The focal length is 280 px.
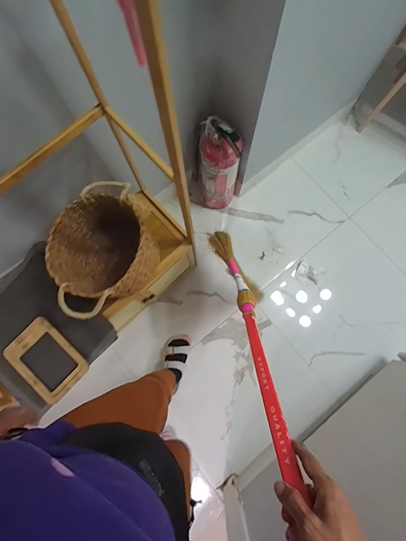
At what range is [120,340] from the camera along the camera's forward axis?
1189 mm

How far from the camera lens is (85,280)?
2.949 ft

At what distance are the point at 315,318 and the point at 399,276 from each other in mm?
412

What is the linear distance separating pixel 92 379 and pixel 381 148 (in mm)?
1663

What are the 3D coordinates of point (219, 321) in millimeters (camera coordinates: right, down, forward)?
(71, 222, 1222)

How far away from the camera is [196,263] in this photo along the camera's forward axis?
4.081ft

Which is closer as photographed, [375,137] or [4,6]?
[4,6]

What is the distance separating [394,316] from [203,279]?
0.823m

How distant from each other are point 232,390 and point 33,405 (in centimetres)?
71.2

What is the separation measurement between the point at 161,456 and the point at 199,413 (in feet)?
2.572

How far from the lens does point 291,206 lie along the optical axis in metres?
1.312

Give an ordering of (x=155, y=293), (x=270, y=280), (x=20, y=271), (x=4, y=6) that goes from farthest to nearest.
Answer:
(x=270, y=280) > (x=155, y=293) > (x=20, y=271) > (x=4, y=6)

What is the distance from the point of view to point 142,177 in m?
0.910

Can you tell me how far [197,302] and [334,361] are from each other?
623 millimetres

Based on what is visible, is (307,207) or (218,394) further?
(307,207)

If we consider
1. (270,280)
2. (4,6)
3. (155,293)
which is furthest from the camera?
(270,280)

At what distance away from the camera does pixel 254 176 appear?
1.254 meters

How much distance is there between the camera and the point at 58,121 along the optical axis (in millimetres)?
661

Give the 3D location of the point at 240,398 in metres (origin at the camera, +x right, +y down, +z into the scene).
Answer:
(0.162, 0.546, 1.200)

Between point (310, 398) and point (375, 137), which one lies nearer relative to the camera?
point (310, 398)

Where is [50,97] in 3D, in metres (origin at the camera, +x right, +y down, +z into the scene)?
(-0.328, -0.372, 0.605)

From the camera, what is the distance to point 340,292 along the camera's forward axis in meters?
1.215

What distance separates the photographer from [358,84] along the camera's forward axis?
3.711ft
